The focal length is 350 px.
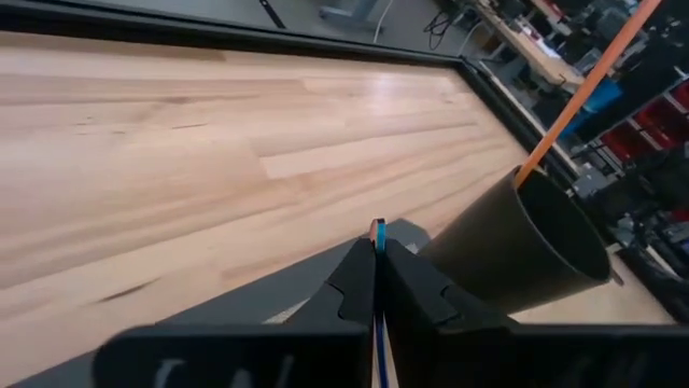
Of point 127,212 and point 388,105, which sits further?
point 388,105

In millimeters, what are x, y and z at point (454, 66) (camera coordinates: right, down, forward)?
(207, -252, 668)

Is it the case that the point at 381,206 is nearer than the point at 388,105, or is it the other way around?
the point at 381,206

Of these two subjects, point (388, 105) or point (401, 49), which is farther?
point (401, 49)

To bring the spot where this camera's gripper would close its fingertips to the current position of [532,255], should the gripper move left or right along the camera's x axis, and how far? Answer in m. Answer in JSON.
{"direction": "right", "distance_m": 0.082}

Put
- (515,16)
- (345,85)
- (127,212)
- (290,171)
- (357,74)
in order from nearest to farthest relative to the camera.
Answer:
1. (127,212)
2. (290,171)
3. (345,85)
4. (357,74)
5. (515,16)

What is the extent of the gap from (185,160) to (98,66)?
0.096 meters

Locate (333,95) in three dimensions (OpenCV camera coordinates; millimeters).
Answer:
(-16, -114, 392)

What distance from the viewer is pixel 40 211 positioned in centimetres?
18.0

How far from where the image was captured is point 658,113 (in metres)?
3.203

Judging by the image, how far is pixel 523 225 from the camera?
173mm

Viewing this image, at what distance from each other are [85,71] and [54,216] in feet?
0.390

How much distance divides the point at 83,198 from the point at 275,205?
0.381ft

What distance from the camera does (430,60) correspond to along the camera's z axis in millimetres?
599

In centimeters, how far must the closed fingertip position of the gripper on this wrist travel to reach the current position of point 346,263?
2.5

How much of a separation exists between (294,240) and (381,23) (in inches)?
123.43

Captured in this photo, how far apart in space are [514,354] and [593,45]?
244.9 centimetres

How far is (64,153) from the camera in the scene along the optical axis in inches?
7.97

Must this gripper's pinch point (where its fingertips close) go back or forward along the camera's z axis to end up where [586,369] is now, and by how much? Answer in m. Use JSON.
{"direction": "back", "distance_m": 0.074}

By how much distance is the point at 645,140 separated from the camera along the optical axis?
3.302 meters

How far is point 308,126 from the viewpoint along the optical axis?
1.103 ft

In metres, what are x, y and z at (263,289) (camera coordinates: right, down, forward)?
(-0.053, 0.058, 0.218)

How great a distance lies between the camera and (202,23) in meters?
0.322

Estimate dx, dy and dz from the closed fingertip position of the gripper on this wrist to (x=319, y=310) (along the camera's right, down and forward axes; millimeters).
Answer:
(-15, 2, -46)

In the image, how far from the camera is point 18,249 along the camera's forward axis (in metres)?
0.166

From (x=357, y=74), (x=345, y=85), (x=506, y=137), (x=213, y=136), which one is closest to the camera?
(x=213, y=136)

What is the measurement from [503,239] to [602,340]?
0.158 metres
